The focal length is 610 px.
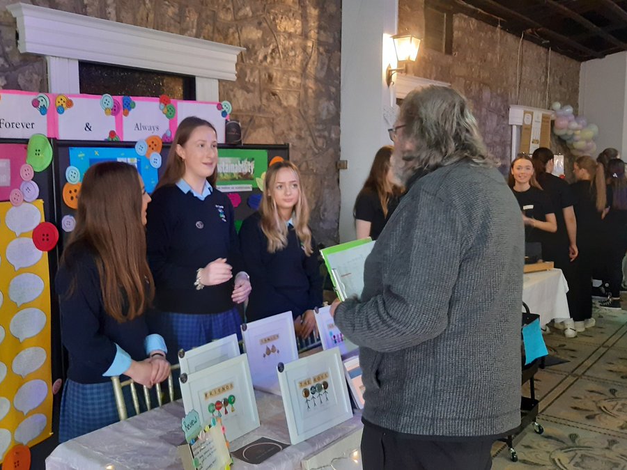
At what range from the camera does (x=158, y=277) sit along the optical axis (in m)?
2.36

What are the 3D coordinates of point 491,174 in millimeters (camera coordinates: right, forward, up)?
(380, 1318, 130)

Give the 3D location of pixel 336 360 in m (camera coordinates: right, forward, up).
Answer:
(0.07, 1.79, -0.37)

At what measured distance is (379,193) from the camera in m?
3.44

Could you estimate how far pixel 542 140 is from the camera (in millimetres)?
8864

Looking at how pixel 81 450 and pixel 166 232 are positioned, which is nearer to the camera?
pixel 81 450

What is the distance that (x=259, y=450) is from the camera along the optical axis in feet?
5.17

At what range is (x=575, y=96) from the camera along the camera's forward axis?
10.6 metres

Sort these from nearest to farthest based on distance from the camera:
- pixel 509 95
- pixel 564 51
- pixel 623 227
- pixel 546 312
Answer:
pixel 546 312, pixel 623 227, pixel 509 95, pixel 564 51

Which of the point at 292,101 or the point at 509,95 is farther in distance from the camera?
the point at 509,95

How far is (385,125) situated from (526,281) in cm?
180

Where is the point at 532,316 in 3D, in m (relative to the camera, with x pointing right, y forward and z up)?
(1.13, 3.19, -0.42)

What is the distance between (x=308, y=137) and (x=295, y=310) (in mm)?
2416

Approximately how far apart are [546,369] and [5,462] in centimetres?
360

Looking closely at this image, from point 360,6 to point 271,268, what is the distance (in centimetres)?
319

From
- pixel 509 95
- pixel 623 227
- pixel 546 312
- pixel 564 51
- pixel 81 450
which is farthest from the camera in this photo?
pixel 564 51

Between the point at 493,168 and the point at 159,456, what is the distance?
1070 mm

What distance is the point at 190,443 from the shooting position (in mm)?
1382

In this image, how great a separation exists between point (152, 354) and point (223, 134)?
1.97 meters

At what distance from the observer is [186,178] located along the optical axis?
2454mm

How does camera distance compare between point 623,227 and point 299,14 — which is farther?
point 623,227

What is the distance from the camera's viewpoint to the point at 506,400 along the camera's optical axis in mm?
1330

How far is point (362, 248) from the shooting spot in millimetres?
1997
